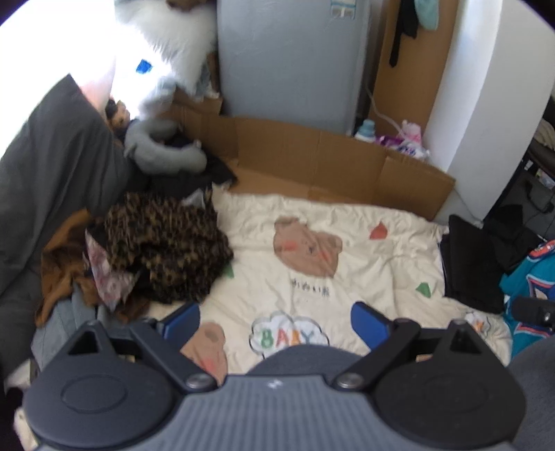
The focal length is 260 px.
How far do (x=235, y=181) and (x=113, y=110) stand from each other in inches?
20.70

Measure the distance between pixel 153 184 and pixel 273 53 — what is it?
545 millimetres

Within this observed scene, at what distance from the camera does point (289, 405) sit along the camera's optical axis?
0.051 m

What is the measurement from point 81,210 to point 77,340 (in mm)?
675

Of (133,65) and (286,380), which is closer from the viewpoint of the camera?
(286,380)

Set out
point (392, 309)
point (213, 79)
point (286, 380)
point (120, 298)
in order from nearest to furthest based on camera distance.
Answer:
point (286, 380) < point (120, 298) < point (392, 309) < point (213, 79)

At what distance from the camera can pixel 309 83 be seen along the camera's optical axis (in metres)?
0.656

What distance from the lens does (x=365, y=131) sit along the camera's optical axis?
0.756 meters

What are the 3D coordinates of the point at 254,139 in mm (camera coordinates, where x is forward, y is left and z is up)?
(843, 73, 365)

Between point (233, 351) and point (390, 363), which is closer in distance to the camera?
point (390, 363)

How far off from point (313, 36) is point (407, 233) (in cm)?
65.3

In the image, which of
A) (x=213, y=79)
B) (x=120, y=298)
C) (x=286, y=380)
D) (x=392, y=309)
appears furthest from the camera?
(x=213, y=79)

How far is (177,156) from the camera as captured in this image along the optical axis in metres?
0.704

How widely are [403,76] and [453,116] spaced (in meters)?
0.266

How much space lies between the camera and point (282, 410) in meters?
0.050

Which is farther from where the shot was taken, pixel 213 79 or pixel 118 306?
pixel 213 79

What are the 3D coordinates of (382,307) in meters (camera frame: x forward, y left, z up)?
(0.588, -0.268, -0.159)

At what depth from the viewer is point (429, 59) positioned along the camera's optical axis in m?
0.612

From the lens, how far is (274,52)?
60.2cm

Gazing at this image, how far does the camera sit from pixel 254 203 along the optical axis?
786 millimetres

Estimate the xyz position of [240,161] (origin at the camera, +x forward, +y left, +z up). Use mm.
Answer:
(943, 135, 315)

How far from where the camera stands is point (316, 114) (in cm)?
72.9

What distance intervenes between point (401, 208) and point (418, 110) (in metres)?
0.427
